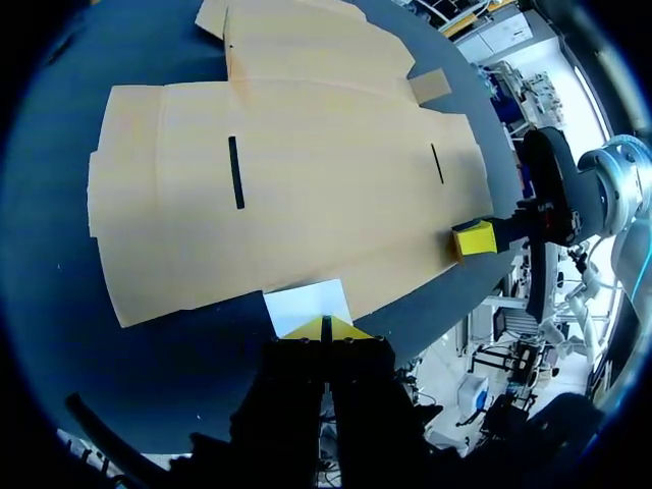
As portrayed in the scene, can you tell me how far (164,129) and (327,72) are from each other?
0.433ft

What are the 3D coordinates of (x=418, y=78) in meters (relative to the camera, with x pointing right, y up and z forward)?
(0.101, 0.178, 0.175)

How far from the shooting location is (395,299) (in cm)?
14.9

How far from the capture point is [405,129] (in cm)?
17.2

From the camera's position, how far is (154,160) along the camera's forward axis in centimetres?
8.5

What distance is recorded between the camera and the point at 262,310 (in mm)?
110

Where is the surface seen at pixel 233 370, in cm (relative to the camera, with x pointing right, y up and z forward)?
(-5.4, -7.5, 9.8)

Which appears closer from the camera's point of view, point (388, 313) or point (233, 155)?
point (233, 155)

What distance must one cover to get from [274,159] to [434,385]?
76.52 inches

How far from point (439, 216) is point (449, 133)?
0.121 meters

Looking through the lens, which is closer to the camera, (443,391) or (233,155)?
(233,155)

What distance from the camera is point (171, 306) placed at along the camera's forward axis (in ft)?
0.287

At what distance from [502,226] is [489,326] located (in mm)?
1673

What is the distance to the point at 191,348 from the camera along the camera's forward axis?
0.089m

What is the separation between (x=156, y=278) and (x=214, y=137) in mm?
85

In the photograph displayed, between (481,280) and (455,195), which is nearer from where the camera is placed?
(455,195)

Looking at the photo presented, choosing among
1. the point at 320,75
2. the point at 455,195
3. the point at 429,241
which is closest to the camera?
the point at 320,75

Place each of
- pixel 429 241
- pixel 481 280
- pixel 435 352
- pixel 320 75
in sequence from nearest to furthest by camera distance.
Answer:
pixel 320 75
pixel 429 241
pixel 481 280
pixel 435 352

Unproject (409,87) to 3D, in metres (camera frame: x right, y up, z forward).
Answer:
(0.092, 0.173, 0.187)

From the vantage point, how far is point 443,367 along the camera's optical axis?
52.81 inches

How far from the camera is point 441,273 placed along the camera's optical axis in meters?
0.178

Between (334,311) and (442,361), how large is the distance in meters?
1.777

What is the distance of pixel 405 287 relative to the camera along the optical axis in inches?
6.07
